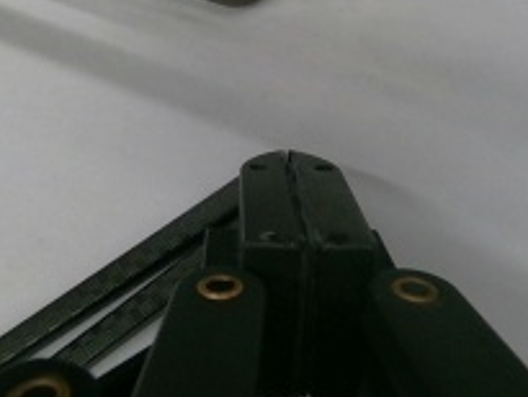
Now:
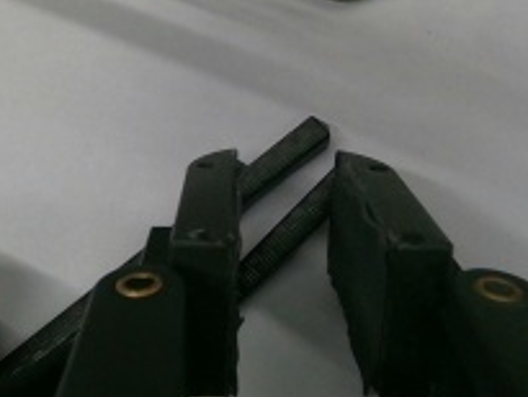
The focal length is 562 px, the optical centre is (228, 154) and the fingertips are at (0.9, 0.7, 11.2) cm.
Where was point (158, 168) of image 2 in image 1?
[49, 170]
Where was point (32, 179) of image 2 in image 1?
out of view
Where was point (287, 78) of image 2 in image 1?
[179, 82]
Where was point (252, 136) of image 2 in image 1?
[144, 140]
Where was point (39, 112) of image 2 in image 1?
out of view
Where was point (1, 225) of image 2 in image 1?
out of view
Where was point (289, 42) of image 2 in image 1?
[182, 47]
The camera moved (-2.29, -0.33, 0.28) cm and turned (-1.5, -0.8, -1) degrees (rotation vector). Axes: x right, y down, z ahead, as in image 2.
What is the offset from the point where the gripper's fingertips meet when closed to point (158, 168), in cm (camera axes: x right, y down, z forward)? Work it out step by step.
In image 1: (49, 170)
Lens distortion: small
With the camera's turn undone = (49, 170) rotated by (1.5, 0.8, 1) degrees = (58, 152)
Shift in x = 58 − 158 = -100 px
Pixels from centre = 58 − 228 = -170 px
Depth = (focal length × move right − pixels from centre × move ahead) / shift = (562 × (-2.29) − (-170) × 0.28) / (-100) = (-1286.98 − (-47.6)) / (-100) = -1239.38 / (-100) = 12.4 cm
Right of the camera = (x − centre x) × depth / focal length = (158 − 228) × 12.4 / 562 = -1.5 cm
Down from the camera = (y − centre y) × depth / focal length = (168 − 154) × 12.4 / 562 = 0.3 cm
From the fingertips = (right, down, depth) − fingertips = (-1.5, 0.3, 12.4) − (0.9, 0.7, 11.2) = (-2.4, -0.4, 1.2) cm
Would the fingertips close on that exact spot? maybe
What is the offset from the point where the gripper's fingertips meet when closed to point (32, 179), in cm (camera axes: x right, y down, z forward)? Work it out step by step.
In image 1: out of view, so can't triangulate
Depth by eye ≈ 12.2 cm
Right of the camera = (x − centre x) × depth / focal length = (32 − 228) × 12.2 / 562 = -4.3 cm
Down from the camera = (y − centre y) × depth / focal length = (179 − 154) × 12.2 / 562 = 0.5 cm
From the fingertips = (right, down, depth) − fingertips = (-4.3, 0.5, 12.2) − (0.9, 0.7, 11.2) = (-5.2, -0.2, 1.0) cm
Would the fingertips close on that exact spot? no
